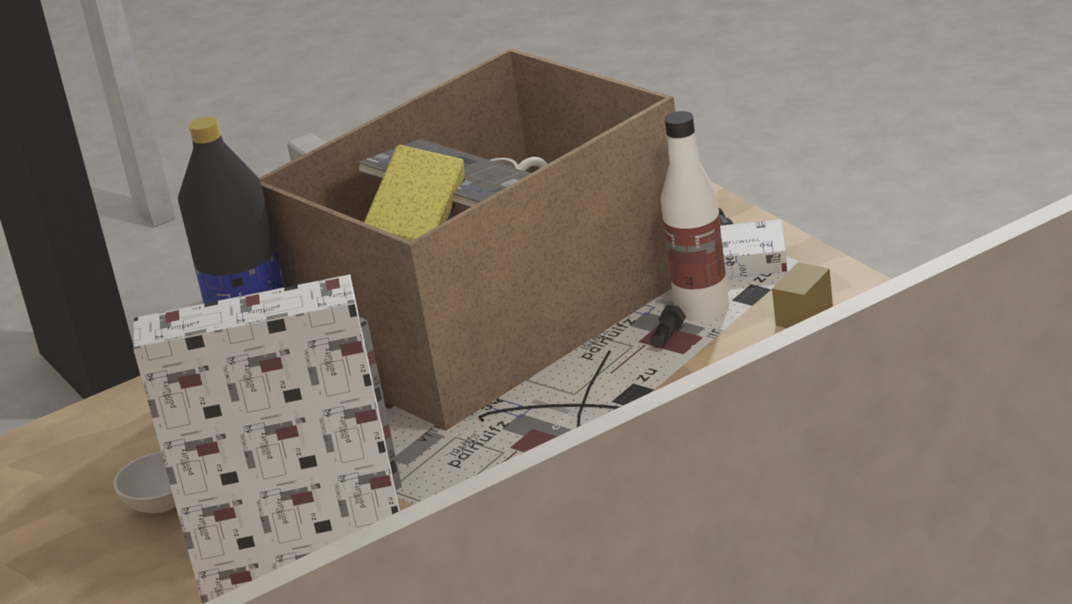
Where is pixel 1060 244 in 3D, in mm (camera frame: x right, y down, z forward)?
(451, -49, 1949)

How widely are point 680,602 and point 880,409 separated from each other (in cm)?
23.5

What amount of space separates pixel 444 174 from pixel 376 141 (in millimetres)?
169

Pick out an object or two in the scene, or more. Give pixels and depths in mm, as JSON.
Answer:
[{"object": "bolt", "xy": [667, 325], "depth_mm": 2426}, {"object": "box", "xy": [266, 427], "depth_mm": 1993}]

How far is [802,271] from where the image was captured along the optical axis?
2.43 m

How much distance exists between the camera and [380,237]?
2.27m

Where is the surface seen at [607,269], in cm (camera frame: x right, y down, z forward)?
(7.7, -3.5, 244.6)

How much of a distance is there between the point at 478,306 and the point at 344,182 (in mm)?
263

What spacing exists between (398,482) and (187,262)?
2124 millimetres

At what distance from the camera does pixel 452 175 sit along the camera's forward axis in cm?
236.5

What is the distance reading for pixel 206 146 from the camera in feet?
7.65

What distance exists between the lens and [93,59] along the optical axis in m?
5.25

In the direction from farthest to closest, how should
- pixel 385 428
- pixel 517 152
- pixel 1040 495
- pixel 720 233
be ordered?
pixel 517 152, pixel 720 233, pixel 385 428, pixel 1040 495

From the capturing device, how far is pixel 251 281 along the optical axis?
7.818 ft

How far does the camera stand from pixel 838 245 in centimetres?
400.4

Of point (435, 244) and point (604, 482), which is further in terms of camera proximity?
point (435, 244)

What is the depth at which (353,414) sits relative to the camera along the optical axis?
200.0cm

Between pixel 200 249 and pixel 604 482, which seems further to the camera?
pixel 200 249
